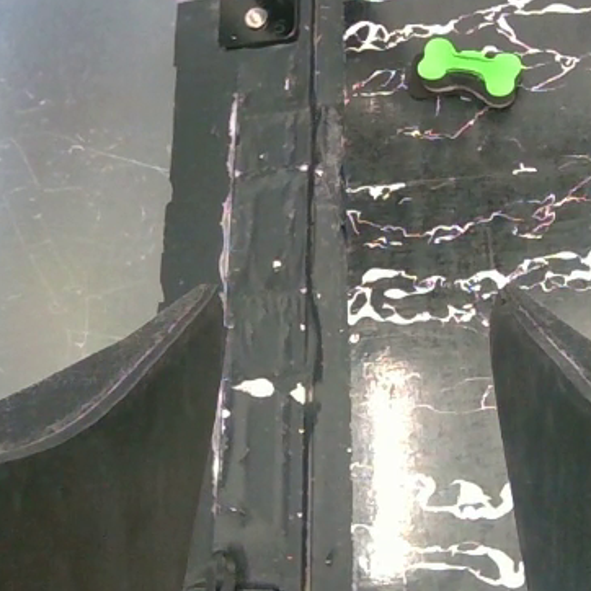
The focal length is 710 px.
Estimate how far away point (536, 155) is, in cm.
50.9
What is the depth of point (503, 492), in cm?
44.7
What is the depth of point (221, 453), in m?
0.500
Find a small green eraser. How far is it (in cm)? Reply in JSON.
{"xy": [443, 62], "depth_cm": 52.4}
